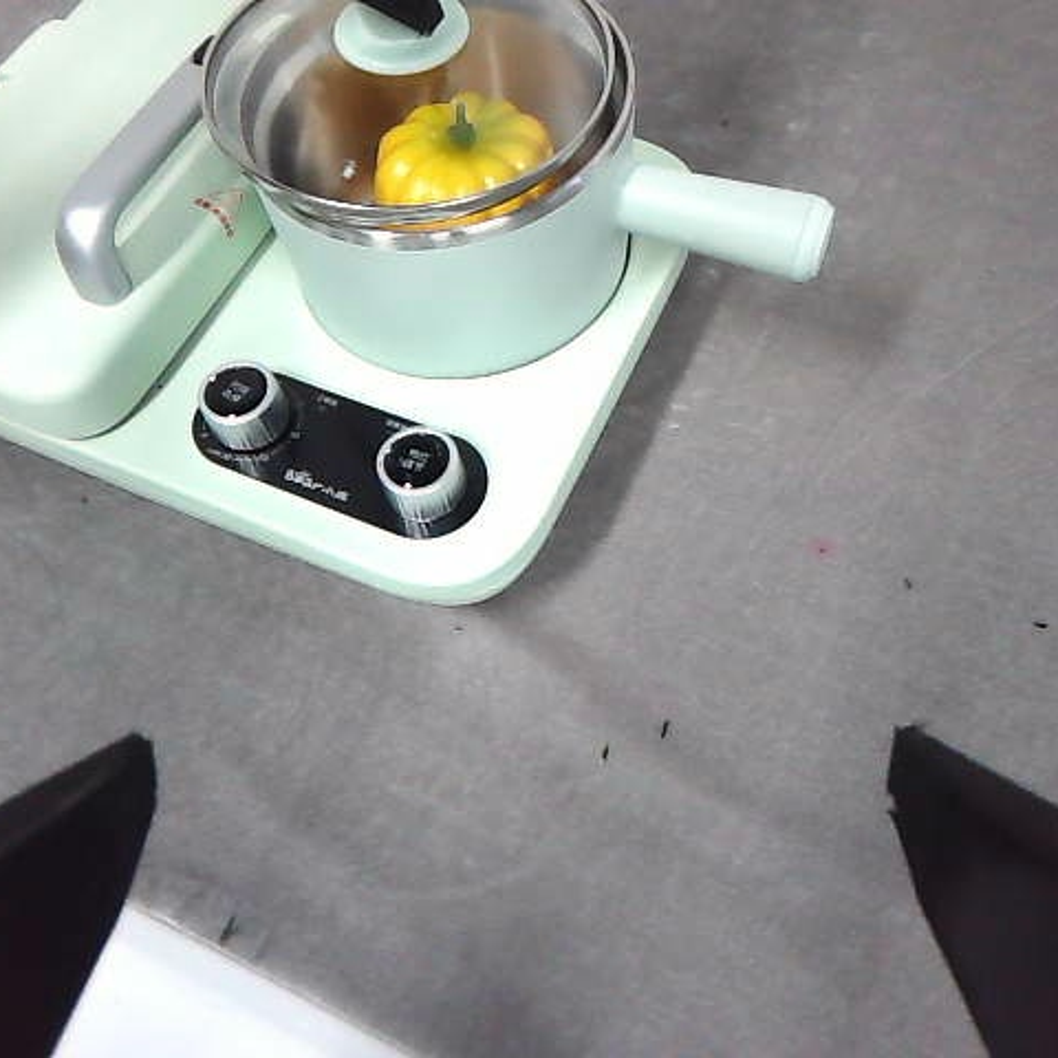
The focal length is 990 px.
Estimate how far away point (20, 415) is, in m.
0.42
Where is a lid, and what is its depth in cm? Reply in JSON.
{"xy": [373, 120], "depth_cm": 44.7}
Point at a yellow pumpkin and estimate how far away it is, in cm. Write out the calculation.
Location: (455, 148)
Endpoints: (376, 174), (537, 121)
Apparent size = √((537 − 376)² + (174 − 121)²) = 169 px
Physical size ≈ 7.3 cm
Depth = focal length × physical size / apparent size = 990 × 7.3 / 169 = 42.8 cm
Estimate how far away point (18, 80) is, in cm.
49.7
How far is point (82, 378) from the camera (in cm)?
40.9
